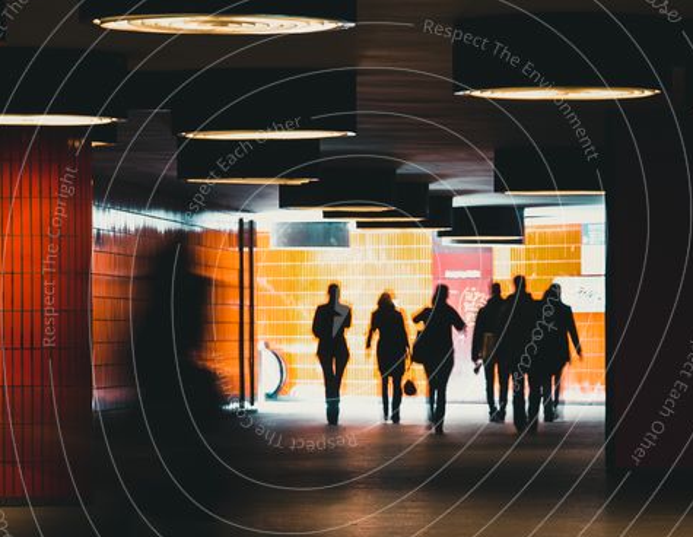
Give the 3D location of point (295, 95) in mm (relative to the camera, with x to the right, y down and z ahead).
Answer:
(-454, -1535, 18637)

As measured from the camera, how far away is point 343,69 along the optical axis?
61.3ft

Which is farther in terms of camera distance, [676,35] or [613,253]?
[613,253]

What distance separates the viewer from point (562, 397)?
138 feet

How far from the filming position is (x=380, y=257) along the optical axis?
45.9 metres

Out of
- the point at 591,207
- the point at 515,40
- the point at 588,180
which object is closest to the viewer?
the point at 515,40

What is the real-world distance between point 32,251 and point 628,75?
5324mm

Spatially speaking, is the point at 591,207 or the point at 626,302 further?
the point at 591,207

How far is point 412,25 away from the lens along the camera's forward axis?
15848 mm

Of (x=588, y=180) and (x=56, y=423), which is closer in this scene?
(x=56, y=423)

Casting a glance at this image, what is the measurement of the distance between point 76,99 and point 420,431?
480 inches

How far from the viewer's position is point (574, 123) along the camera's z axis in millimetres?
23517

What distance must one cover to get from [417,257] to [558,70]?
100 feet

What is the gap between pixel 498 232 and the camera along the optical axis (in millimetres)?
39541

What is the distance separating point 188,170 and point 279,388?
68.2ft

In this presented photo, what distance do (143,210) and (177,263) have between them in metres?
3.01

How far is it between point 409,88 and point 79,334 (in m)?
4.27

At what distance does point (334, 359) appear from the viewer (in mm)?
30598

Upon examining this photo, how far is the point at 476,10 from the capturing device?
15.2 m

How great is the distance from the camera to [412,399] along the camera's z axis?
41.8 meters

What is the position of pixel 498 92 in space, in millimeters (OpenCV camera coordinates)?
(1122, -1299, 15510)

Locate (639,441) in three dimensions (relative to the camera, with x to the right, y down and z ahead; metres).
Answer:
(2.82, 1.66, 20.08)

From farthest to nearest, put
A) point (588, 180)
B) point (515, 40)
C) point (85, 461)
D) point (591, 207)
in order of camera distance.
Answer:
point (591, 207)
point (588, 180)
point (85, 461)
point (515, 40)
